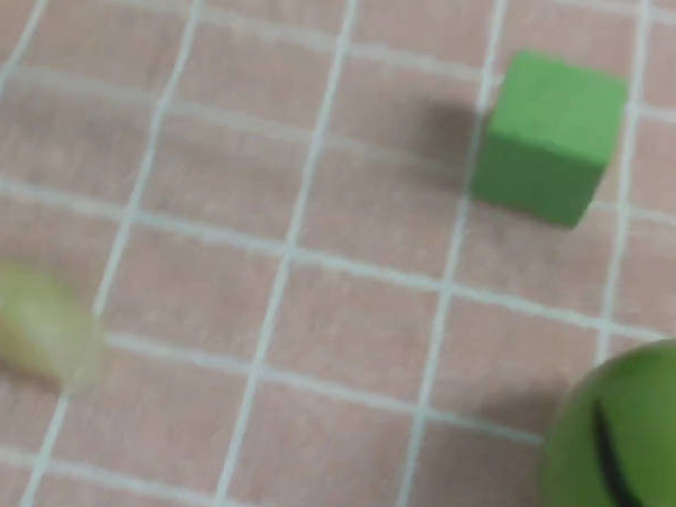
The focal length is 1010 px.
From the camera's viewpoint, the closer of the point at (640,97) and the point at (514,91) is the point at (514,91).
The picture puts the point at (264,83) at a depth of 33.6 cm.
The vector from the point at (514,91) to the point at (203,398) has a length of 12.6 cm.
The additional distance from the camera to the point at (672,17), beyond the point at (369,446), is 6.9 cm.
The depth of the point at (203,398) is 28.9 cm.
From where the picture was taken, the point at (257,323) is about 30.0 cm away.
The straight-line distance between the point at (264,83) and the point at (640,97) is 12.6 cm.
